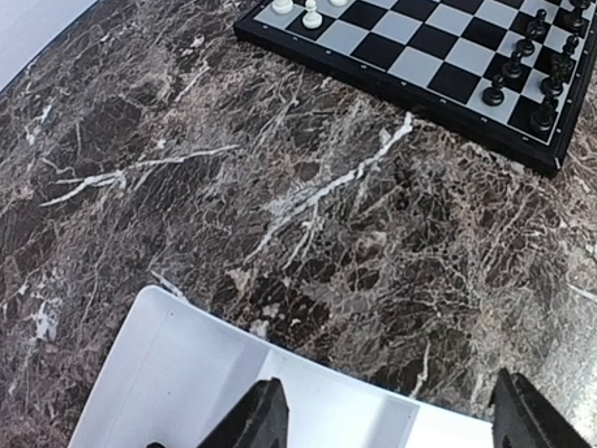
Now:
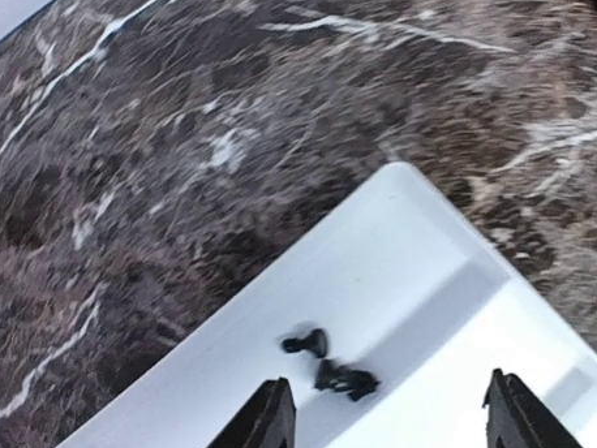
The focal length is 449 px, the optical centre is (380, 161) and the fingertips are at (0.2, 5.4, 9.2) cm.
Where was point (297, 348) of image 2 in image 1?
out of view
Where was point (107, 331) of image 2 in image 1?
out of view
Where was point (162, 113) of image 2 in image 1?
out of view
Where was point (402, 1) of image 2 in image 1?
[140, 141]
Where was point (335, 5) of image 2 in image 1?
[90, 166]
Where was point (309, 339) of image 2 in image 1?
out of view
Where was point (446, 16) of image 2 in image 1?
[176, 139]
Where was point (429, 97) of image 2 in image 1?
[177, 216]
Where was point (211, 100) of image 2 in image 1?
[22, 283]
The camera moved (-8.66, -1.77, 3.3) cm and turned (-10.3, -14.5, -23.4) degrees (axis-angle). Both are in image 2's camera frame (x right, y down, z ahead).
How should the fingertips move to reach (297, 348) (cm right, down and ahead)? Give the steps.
Match in image 1: out of view, so can't triangulate
Estimated depth ≈ 21.1 cm
Right of the camera ≈ -4.2 cm
Down from the camera ≈ 9.5 cm
From the fingertips = (right, down, depth) - fingertips = (-4.2, 9.5, 21.1) - (0.2, 5.4, 9.2) = (-4.4, 4.1, 11.9) cm
Between the fingers? no
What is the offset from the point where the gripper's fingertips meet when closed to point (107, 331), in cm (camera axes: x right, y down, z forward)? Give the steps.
Match in image 1: out of view, so can't triangulate
Estimated depth ≈ 22.2 cm
Right of the camera ≈ -16.4 cm
Down from the camera ≈ 10.2 cm
From the fingertips = (right, down, depth) - fingertips = (-16.4, 10.2, 22.2) - (0.2, 5.4, 9.2) = (-16.6, 4.8, 13.0) cm
Between the fingers? no
